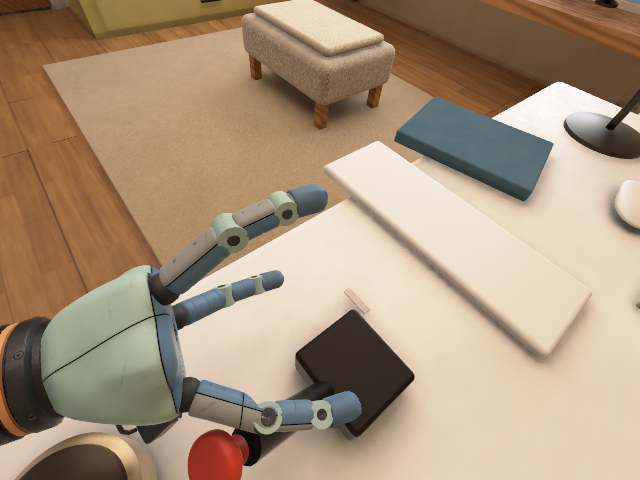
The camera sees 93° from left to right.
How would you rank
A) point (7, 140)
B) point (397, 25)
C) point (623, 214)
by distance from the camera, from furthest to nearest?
1. point (397, 25)
2. point (7, 140)
3. point (623, 214)

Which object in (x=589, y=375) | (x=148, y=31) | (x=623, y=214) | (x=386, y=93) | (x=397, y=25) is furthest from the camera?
(x=397, y=25)

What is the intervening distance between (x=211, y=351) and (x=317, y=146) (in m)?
1.64

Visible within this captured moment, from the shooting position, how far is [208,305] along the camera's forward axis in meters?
0.25

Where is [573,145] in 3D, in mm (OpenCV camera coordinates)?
(584, -218, 705)

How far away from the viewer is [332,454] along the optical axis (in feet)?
1.03

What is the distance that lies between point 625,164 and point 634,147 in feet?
0.20

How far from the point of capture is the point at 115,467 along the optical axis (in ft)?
0.83

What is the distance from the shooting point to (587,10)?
1884mm

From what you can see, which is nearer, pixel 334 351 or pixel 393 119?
pixel 334 351

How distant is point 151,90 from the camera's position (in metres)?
2.09

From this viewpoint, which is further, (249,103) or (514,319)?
(249,103)

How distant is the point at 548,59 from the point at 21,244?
373.6 centimetres

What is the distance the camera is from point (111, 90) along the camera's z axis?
205.7cm

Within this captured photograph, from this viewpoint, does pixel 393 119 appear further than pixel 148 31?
No

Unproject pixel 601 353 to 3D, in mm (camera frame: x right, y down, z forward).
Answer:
(372, 150, 404)

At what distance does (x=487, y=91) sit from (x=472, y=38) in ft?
2.68

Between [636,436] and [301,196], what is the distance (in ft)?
1.56

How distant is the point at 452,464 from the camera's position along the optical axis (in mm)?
318

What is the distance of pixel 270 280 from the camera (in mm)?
298

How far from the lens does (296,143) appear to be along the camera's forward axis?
1852 millimetres

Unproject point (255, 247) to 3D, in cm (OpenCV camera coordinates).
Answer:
(-28.8, 3.3, 136.6)

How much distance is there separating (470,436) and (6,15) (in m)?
4.37
